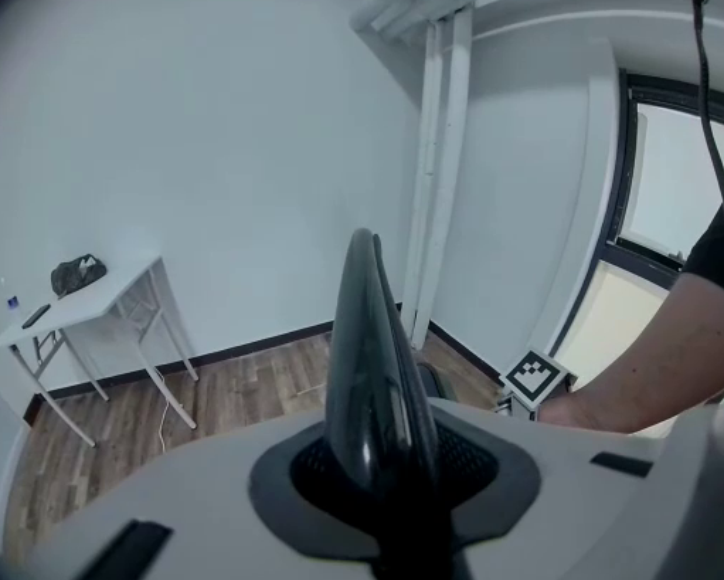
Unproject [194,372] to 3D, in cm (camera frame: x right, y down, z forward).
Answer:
(-104.7, 49.4, 112.5)

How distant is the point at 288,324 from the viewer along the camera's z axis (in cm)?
144.5

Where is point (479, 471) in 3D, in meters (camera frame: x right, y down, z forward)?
(0.041, 0.066, 0.056)

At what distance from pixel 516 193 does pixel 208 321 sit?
1.827 m

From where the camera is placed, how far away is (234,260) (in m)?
1.146

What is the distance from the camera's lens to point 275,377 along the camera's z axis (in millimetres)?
1209

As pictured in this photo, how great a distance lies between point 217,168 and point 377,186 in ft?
3.079

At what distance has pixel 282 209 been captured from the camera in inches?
45.59

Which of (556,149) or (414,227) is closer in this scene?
(556,149)

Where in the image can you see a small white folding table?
[77,311]

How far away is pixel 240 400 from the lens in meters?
1.047

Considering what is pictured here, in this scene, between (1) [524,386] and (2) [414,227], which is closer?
(1) [524,386]

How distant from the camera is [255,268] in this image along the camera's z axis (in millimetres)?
1217

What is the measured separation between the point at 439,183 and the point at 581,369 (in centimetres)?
136.7

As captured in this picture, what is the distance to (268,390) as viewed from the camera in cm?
112.4

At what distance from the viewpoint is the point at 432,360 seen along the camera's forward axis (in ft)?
4.309

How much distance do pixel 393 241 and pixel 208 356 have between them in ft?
4.945

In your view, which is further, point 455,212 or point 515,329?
point 455,212
